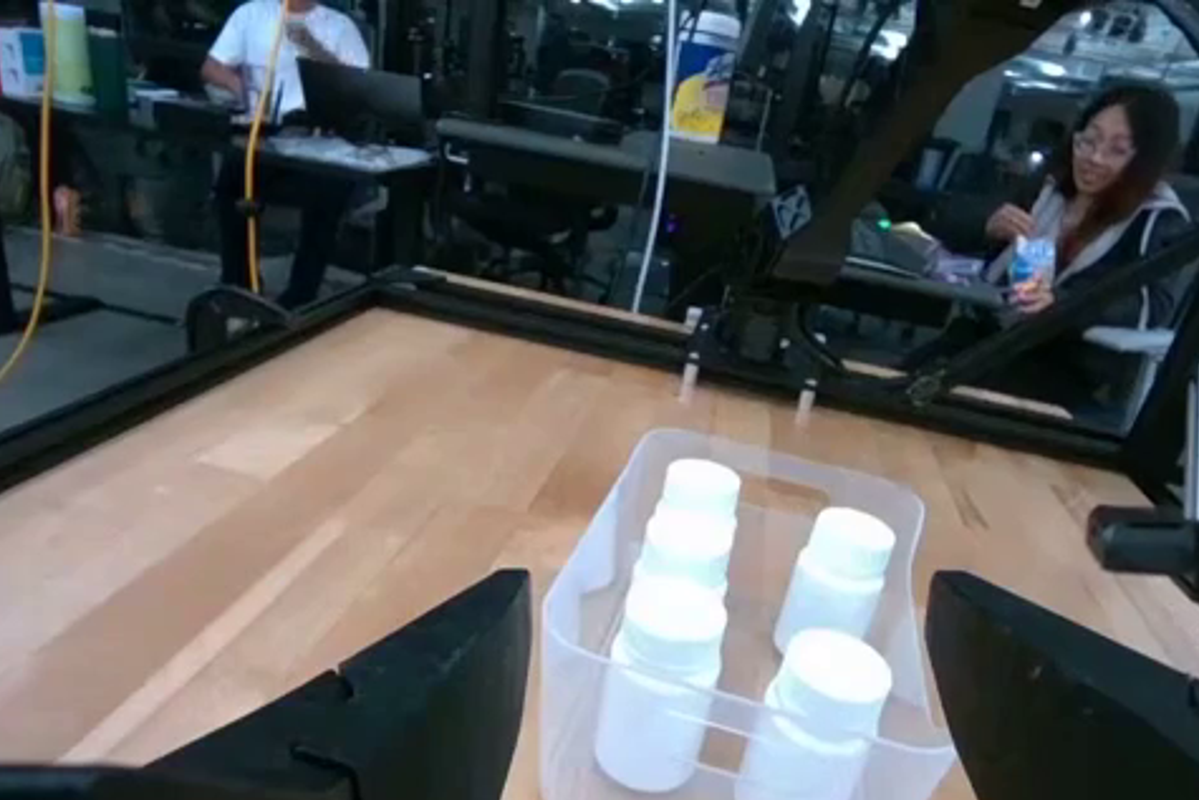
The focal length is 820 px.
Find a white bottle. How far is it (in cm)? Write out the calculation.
Position in the image: (806, 758)
Edges: (758, 723), (866, 758)
Span in the image = √((866 − 758)² + (758 − 723)²) = 114 px
True span ≈ 3.3 cm
Depth = focal length × true span / span in the image = 820 × 3.3 / 114 = 23.7 cm
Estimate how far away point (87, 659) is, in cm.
31.3
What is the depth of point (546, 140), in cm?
113.3
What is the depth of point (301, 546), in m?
0.41
